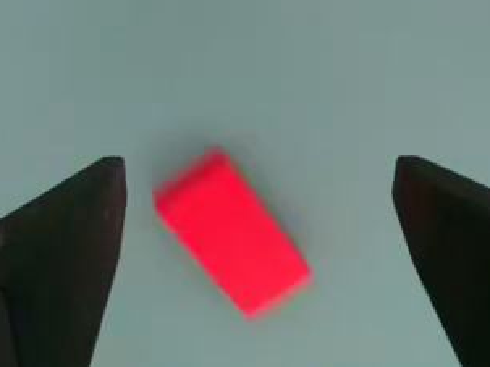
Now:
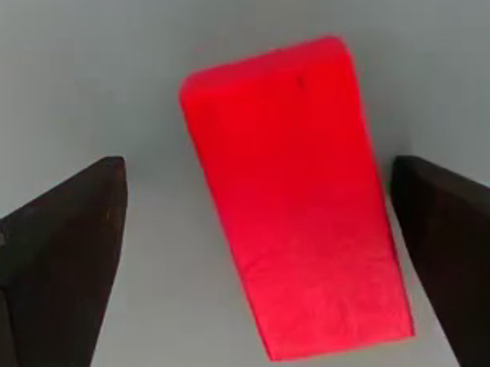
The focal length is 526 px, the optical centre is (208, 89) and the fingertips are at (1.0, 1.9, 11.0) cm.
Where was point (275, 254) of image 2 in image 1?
[229, 260]
